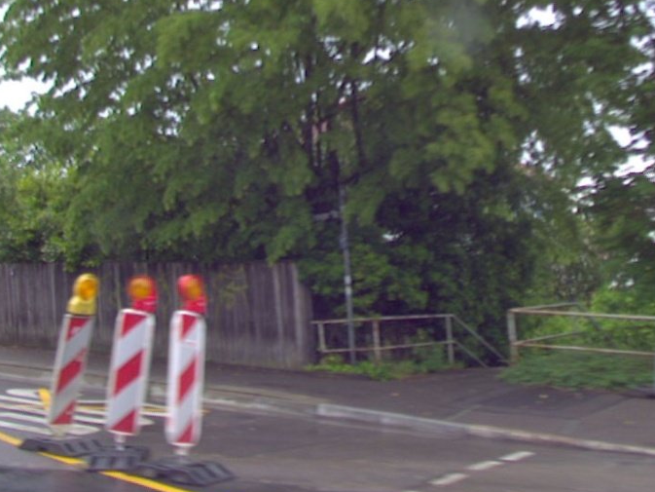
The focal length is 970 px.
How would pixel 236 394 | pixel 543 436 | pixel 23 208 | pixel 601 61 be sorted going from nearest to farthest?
1. pixel 543 436
2. pixel 236 394
3. pixel 601 61
4. pixel 23 208

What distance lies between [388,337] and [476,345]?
178 cm

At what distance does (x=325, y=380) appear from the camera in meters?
14.1

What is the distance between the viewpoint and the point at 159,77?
1465cm

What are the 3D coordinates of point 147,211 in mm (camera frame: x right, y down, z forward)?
(-2863, -524, 15362)

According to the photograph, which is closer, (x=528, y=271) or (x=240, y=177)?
(x=240, y=177)

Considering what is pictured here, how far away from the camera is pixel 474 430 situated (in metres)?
9.95

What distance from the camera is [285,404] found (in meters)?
11.5

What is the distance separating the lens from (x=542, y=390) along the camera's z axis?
12.2 m

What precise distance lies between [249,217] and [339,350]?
2.51 metres

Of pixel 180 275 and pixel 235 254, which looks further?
pixel 180 275

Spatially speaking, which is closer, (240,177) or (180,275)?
(240,177)

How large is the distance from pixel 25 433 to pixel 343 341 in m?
5.99

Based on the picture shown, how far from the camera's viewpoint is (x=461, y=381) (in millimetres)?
13653

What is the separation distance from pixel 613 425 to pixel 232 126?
21.6 ft

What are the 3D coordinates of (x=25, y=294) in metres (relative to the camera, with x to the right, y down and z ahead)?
(-6.07, 0.95, 19.29)

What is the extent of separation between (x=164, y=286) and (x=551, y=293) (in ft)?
24.7

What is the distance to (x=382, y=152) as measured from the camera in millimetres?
14751

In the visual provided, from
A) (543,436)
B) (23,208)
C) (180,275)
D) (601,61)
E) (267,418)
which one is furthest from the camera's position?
(23,208)

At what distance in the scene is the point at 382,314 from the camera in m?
15.8

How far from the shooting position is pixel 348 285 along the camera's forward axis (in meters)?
14.2

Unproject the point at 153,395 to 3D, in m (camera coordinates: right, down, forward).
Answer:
(-2.33, 1.94, 12.87)

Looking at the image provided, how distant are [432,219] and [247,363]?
388cm
